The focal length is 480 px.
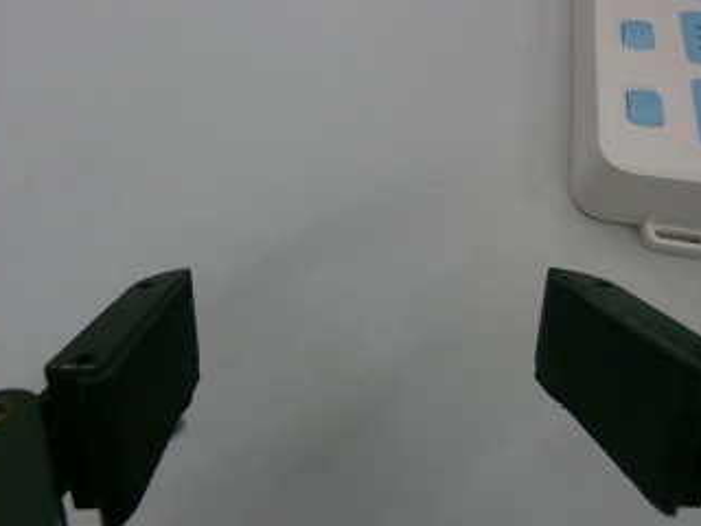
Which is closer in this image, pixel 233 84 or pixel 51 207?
pixel 51 207

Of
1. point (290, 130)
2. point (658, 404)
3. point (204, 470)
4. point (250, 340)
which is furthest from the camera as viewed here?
point (290, 130)

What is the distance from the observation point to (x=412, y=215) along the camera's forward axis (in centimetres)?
18.9

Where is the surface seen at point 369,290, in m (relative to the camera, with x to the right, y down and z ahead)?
(0.006, 0.010, 0.173)

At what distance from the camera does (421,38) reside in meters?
0.247

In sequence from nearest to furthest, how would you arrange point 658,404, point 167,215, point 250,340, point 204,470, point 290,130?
1. point 658,404
2. point 204,470
3. point 250,340
4. point 167,215
5. point 290,130

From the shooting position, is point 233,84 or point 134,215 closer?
point 134,215

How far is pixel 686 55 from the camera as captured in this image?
18.9cm

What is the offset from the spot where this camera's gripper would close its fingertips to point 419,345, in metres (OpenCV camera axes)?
(0.018, 0.020, 0.048)

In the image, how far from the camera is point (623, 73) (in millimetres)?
188

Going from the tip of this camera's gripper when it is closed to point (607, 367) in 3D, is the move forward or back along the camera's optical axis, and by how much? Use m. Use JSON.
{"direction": "back", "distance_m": 0.034}

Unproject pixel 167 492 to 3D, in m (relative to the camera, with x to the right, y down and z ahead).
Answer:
(-0.055, 0.069, 0.140)

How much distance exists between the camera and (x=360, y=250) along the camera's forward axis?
0.182 meters

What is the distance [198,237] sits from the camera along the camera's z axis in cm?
18.7

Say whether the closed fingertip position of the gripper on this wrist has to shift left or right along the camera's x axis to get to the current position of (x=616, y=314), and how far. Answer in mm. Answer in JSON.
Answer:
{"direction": "right", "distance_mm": 38}

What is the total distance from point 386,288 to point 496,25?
6.55 inches

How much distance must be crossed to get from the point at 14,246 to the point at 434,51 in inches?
8.39

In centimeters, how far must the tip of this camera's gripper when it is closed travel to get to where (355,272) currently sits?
6.3

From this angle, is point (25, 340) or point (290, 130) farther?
point (290, 130)

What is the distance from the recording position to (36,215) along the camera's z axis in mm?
196

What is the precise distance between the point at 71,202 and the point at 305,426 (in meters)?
0.141

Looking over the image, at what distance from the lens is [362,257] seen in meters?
0.180

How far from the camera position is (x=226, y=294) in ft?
0.570

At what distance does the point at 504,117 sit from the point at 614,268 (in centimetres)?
8.3

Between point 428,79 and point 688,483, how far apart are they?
20.2cm

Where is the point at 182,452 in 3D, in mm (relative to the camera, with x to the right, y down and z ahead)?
(-52, 59, 146)

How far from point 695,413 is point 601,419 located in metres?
0.018
